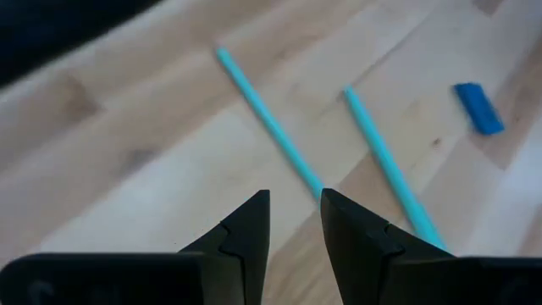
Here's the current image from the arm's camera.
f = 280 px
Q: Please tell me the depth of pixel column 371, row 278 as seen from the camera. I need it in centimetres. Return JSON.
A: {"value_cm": 6.5}
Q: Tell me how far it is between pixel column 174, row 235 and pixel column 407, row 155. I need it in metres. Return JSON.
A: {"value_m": 0.173}
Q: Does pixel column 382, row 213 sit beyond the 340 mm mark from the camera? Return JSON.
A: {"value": false}
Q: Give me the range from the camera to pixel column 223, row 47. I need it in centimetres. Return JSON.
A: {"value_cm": 20.6}
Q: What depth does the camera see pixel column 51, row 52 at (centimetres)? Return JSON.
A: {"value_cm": 17.5}
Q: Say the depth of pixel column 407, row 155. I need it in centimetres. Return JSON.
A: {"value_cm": 20.8}
